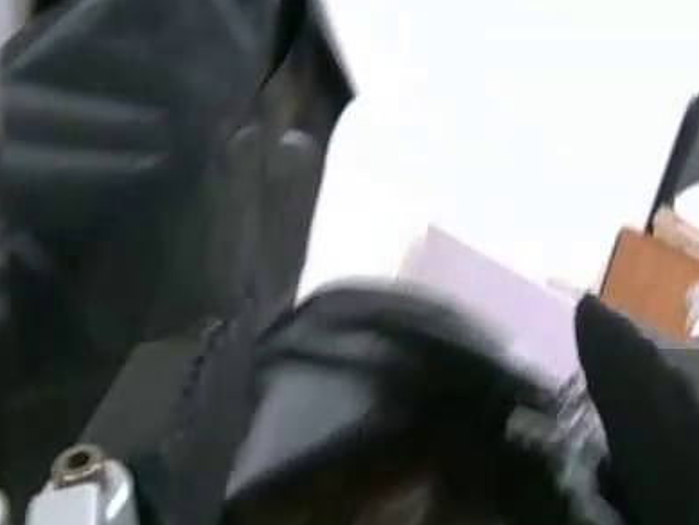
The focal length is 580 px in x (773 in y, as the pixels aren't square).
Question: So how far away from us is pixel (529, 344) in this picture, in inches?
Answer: 27

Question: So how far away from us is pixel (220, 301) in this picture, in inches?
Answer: 17

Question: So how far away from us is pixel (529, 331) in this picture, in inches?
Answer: 27

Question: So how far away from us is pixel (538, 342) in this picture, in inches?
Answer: 27

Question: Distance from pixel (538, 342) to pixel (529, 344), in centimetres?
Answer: 1

